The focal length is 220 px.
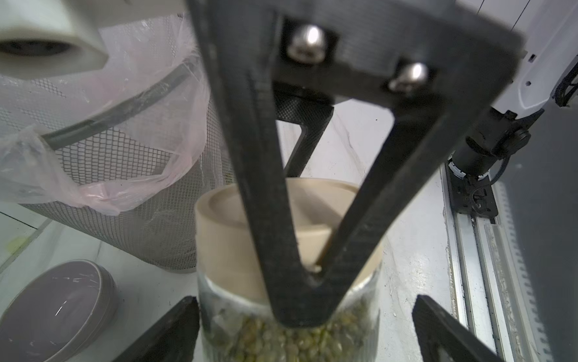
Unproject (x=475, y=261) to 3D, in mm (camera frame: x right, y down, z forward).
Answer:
(285, 114, 319)

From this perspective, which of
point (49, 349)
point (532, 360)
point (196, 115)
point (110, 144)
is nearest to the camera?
point (110, 144)

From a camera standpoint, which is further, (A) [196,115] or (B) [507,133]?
(B) [507,133]

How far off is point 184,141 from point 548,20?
1.199ft

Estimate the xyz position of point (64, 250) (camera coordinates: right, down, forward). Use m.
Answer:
(-0.379, 0.111, 0.397)

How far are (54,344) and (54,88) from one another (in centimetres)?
29.2

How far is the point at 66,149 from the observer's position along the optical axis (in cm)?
13.9

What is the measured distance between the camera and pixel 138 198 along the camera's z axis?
6.83 inches

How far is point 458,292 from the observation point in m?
0.30

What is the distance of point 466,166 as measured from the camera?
37.2cm

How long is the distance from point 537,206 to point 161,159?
56.6cm

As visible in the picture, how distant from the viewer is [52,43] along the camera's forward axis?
2.58 inches

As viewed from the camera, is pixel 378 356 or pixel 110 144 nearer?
pixel 110 144

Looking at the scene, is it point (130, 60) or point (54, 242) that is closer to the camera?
point (130, 60)

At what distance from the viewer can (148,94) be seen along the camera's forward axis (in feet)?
0.51

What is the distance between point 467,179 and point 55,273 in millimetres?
657

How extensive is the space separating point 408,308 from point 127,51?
478mm

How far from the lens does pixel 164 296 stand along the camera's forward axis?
13.23 inches

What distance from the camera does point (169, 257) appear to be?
0.31 meters

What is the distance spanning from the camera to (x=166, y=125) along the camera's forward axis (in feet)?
0.55

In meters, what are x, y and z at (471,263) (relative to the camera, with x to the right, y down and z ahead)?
(0.278, 0.117, 0.318)

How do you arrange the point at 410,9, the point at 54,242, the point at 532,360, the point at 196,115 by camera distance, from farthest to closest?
the point at 54,242 > the point at 532,360 > the point at 196,115 > the point at 410,9

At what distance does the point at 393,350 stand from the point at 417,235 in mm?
163
